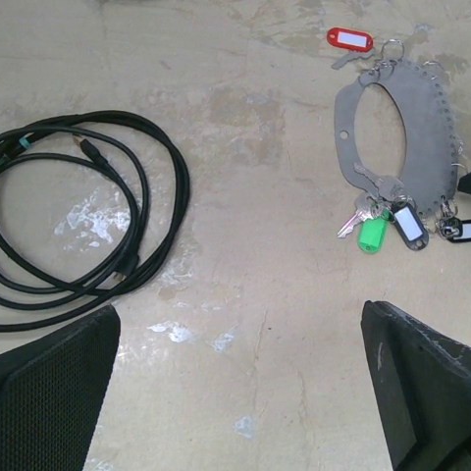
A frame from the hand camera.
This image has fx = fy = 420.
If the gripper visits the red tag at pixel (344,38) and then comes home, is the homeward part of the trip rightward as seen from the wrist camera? No
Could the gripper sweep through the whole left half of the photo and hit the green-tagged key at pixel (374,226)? No
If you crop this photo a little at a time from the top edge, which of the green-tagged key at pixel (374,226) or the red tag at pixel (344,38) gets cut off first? The red tag
